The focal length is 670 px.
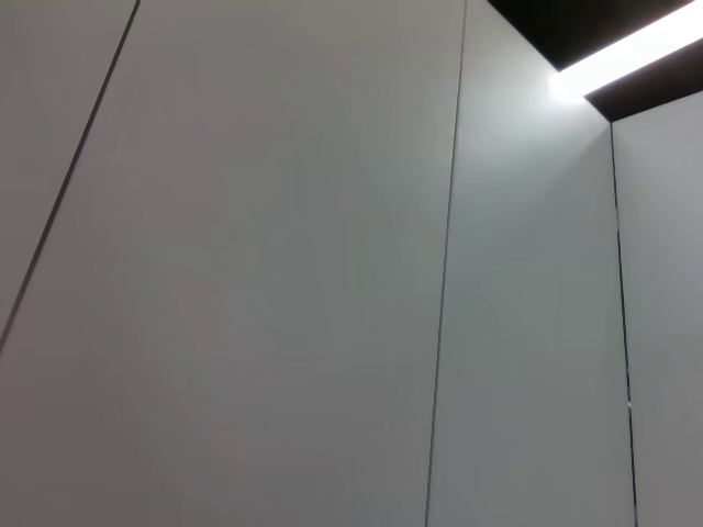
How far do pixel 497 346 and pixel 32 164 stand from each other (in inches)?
21.28

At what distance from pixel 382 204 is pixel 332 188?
73 millimetres

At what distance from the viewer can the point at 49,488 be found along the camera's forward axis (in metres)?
0.385

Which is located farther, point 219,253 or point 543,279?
point 543,279

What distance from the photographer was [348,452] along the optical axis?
0.563 m

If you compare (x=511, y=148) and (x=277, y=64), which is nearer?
(x=277, y=64)

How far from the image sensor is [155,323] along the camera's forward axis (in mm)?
457

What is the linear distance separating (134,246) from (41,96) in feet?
0.368

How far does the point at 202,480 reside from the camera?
45.4 cm

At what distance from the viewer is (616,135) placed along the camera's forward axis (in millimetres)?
1250

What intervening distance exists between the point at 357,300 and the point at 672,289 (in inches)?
26.73

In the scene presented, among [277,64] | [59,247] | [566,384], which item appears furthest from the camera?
[566,384]

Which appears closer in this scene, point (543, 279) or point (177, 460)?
point (177, 460)

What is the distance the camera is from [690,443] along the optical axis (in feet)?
3.164

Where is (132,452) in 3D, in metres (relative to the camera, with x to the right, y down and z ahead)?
(-0.132, 0.117, 0.422)

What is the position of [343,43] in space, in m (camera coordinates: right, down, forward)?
(-0.001, -0.227, 0.682)

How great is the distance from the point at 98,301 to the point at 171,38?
219 millimetres

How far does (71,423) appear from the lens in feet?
1.321

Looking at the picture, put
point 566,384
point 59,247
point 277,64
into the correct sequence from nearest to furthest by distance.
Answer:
point 59,247 < point 277,64 < point 566,384

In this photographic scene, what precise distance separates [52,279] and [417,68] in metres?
0.510

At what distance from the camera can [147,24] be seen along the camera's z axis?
507 millimetres

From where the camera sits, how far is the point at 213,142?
0.530 m

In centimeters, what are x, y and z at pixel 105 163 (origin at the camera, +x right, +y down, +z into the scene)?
(-16.2, -7.1, 45.9)
